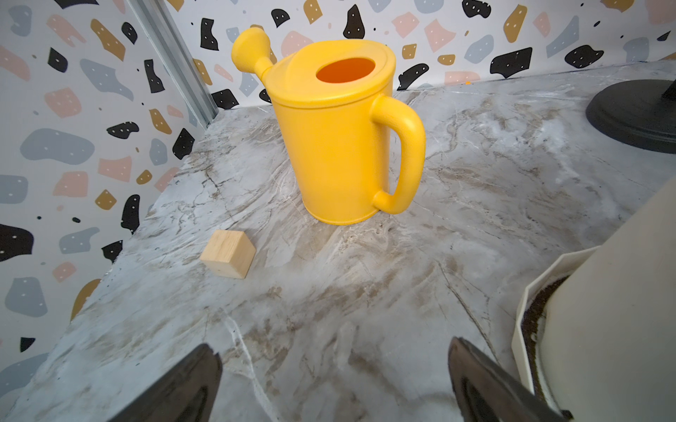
If I want the fingers aimed exactly at the smooth yellow plastic watering can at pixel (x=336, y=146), how do I shift them without going forward?
right 0.2 cm, up 5.5 cm
Is the gripper going to be short of the small pale wooden cube even after moving 5.3 cm in the direction it points? (yes/no)
yes
In this wrist-cam shot, is the small pale wooden cube on the left or the right side of the fingers?
left
